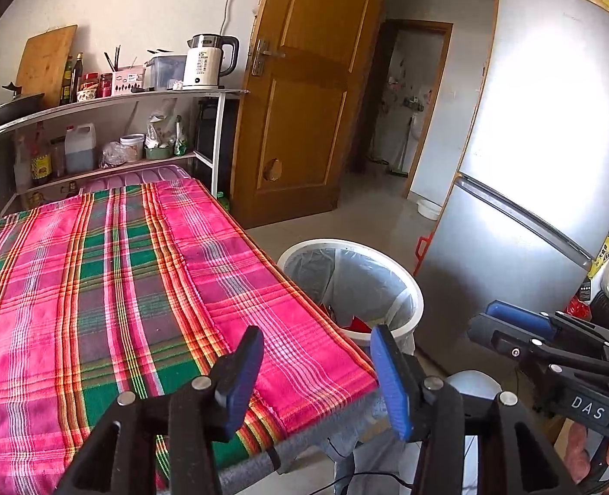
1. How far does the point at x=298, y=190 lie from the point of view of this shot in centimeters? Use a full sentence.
The point at x=298, y=190 has a depth from the camera of 153.3 centimetres.
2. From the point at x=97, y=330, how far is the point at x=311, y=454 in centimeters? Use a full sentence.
Measured point to point, the point at x=97, y=330 and the point at x=311, y=454 are 58.8 centimetres apart.
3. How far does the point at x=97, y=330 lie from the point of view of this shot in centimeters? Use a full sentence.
Looking through the camera, the point at x=97, y=330 is about 19.3 centimetres away.
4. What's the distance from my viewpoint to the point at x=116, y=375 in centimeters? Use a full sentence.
The scene depth at the point at x=116, y=375 is 16.3 centimetres.
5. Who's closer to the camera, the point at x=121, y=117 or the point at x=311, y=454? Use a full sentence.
From the camera's viewpoint, the closer of the point at x=121, y=117 and the point at x=311, y=454 is the point at x=311, y=454.
